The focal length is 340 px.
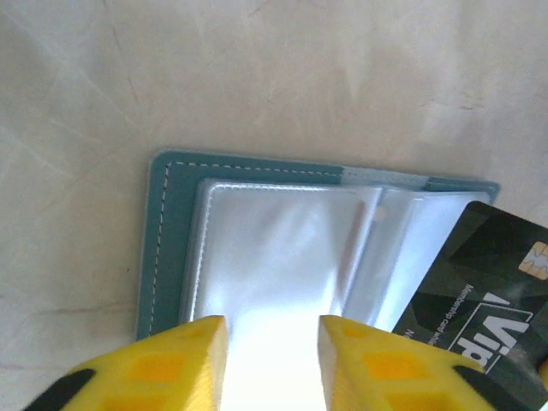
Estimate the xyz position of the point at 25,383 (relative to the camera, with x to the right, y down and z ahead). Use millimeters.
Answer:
(-63, 46, 86)

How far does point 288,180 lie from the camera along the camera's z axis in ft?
0.321

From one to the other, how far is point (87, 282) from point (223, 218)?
37mm

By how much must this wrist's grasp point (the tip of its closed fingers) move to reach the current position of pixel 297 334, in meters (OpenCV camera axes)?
(0.010, 0.011, 0.029)

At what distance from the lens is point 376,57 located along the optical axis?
0.332ft

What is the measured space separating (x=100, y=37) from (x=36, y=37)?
1.1cm

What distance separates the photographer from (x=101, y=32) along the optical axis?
0.216 feet

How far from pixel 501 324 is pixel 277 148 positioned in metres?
0.105

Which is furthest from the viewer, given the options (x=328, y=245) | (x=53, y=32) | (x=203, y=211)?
(x=328, y=245)

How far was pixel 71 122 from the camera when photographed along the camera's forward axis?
69mm

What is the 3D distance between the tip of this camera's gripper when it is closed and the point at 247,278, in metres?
0.017

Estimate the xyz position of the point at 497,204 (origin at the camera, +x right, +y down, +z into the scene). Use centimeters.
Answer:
(12.0, -0.1, 17.6)

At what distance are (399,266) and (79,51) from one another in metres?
0.121

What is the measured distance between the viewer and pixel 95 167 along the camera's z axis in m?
0.075

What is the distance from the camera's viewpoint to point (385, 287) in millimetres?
130

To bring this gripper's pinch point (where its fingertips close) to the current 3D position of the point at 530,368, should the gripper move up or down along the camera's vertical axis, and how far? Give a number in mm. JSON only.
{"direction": "down", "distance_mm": 21}

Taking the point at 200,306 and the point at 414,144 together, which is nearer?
the point at 200,306

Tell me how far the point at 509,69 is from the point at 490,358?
114 mm

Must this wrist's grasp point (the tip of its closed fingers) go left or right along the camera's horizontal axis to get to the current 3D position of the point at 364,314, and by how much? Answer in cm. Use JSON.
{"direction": "right", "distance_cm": 3.7}

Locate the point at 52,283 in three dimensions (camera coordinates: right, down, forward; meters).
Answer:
(-0.052, 0.019, 0.080)

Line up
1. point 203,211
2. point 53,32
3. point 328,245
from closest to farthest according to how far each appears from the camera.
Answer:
point 53,32
point 203,211
point 328,245

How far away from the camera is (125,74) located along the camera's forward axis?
0.232 ft

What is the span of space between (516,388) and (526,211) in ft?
0.401

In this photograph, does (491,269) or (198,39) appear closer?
(198,39)

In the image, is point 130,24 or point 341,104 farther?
point 341,104

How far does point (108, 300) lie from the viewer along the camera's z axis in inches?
3.48

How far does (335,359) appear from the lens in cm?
7.2
